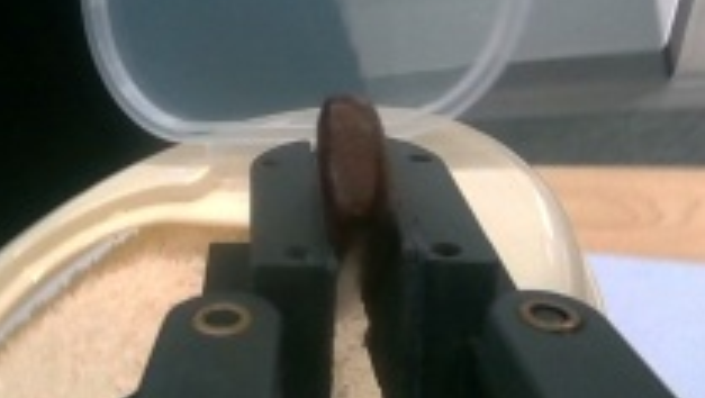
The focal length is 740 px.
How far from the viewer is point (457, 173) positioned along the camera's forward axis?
0.195 metres

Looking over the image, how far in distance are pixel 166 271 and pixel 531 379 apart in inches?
7.36

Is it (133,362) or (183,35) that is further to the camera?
(183,35)

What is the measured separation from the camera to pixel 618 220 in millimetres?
426

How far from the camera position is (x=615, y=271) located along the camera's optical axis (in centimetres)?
36.6

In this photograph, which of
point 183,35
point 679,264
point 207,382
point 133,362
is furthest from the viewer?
point 679,264

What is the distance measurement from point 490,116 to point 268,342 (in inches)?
75.95

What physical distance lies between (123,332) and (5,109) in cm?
119.1

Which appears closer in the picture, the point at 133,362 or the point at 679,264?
the point at 133,362

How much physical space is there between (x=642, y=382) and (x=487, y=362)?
0.015 m

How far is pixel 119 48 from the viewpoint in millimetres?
259

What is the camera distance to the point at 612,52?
189.2 centimetres

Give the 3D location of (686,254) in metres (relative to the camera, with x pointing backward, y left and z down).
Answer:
(-0.391, -0.167, 0.027)

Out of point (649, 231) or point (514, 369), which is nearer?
point (514, 369)

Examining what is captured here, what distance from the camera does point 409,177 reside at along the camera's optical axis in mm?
98

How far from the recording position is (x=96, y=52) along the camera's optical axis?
26.0 cm

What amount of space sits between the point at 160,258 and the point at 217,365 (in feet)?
0.609

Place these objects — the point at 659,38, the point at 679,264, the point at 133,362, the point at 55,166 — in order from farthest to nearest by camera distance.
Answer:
the point at 659,38, the point at 55,166, the point at 679,264, the point at 133,362

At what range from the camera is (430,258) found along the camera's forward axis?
0.079 metres

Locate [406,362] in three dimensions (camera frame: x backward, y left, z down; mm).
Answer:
(-81, -6, 18)

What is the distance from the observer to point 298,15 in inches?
8.47

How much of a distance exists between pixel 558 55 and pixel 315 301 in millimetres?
1985

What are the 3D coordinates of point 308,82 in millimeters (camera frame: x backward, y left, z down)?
(-220, 14, -35)
